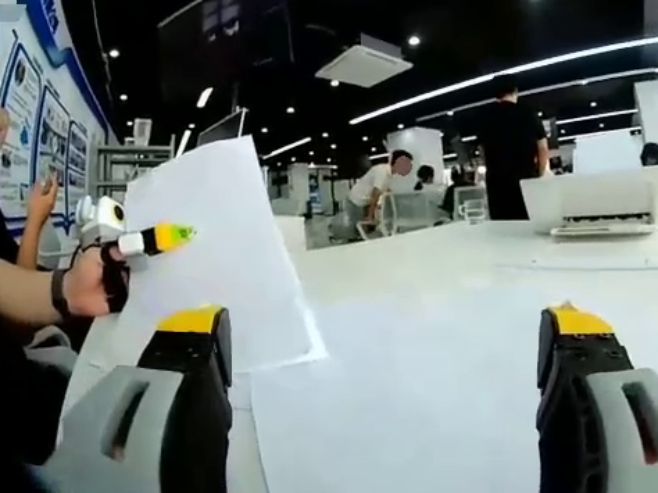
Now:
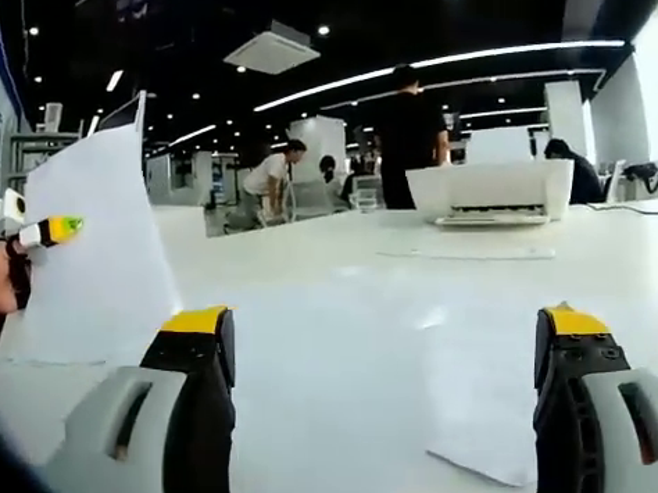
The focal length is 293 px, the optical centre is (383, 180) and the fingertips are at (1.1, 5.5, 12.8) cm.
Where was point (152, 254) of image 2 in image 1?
[274, 265]
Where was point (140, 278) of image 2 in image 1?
[260, 290]
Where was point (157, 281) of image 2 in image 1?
[279, 291]
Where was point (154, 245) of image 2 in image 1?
[278, 255]
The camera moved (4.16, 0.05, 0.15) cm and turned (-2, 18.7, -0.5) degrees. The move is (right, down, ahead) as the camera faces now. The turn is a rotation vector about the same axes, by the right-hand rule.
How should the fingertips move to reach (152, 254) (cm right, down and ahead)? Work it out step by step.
In image 1: (274, 265)
Lens distortion: too large to triangulate
Estimated depth ~ 20.6 cm
Right of the camera ~ -21.9 cm
Down from the camera ~ 7.0 cm
Offset = (right, down, depth) - fingertips = (-21.9, 7.0, 20.6) - (1.1, 5.5, 12.8) = (-23.0, 1.5, 7.8) cm
Between the fingers? no
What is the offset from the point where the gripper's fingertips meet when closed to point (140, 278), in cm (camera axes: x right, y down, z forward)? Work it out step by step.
In image 1: (260, 290)
Lens distortion: too large to triangulate
Estimated depth ~ 18.7 cm
Right of the camera ~ -22.2 cm
Down from the camera ~ 8.9 cm
Offset = (right, down, depth) - fingertips = (-22.2, 8.9, 18.7) - (1.1, 5.5, 12.8) = (-23.3, 3.4, 5.9) cm
Between the fingers? no
